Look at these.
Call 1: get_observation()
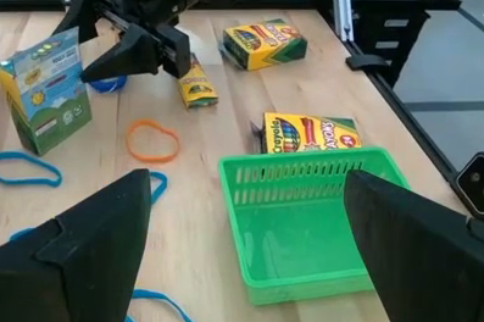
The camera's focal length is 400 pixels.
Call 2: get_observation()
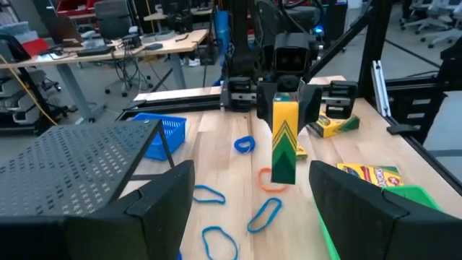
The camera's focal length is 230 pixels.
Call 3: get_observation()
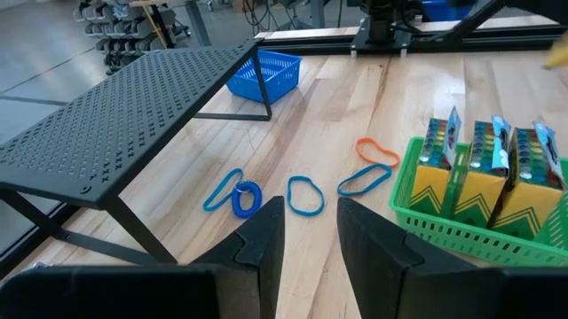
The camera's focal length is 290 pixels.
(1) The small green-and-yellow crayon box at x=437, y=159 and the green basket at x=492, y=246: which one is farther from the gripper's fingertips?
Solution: green basket
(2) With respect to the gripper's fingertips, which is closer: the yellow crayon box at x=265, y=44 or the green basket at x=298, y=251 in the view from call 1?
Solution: green basket
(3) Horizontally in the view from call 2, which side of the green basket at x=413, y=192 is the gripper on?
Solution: left
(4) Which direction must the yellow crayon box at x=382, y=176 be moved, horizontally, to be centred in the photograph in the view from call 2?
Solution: left
